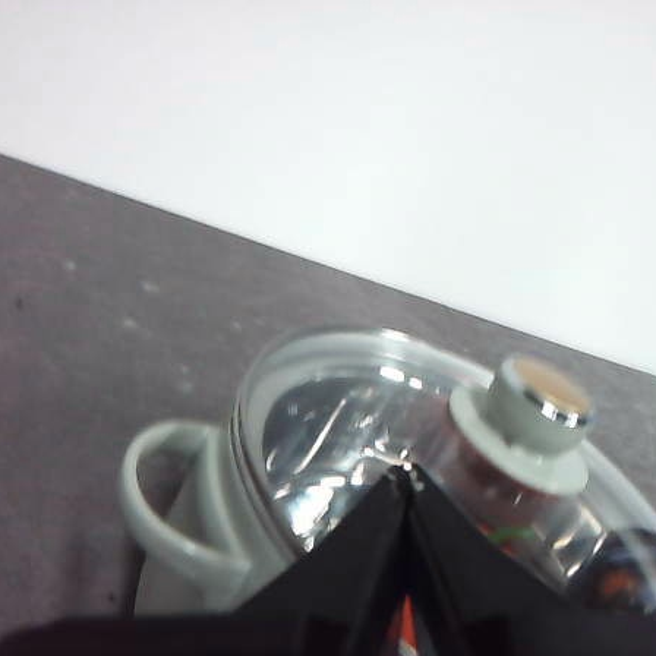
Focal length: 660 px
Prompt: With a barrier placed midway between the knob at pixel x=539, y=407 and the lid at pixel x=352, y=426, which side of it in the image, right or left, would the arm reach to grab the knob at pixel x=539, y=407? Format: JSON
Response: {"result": "right"}

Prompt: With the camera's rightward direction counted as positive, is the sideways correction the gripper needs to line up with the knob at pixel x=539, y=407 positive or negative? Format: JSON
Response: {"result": "positive"}

